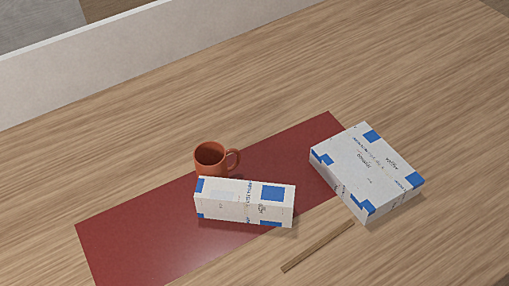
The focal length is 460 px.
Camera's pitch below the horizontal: 51°
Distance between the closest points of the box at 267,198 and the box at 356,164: 10 centimetres
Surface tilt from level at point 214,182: 0°
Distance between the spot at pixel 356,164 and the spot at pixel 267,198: 23 centimetres
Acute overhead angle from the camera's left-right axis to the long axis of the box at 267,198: 8°
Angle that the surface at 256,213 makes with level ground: 90°
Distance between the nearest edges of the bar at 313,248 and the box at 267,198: 6 centimetres
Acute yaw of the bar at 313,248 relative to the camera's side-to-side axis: 35°
